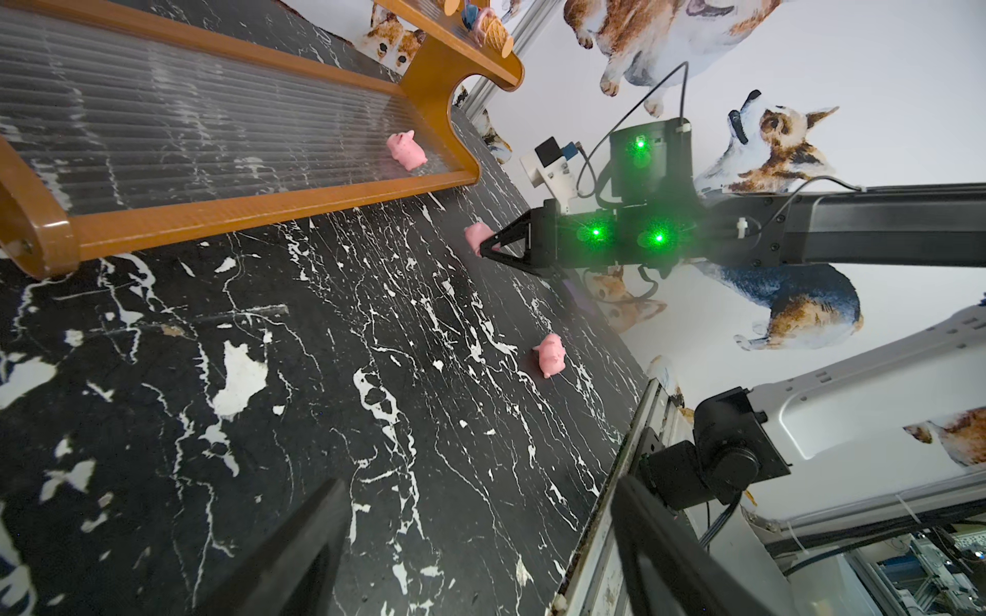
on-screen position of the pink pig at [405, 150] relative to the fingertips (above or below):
above
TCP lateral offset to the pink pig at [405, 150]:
left 8.9 cm
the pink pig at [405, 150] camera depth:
40.4 cm
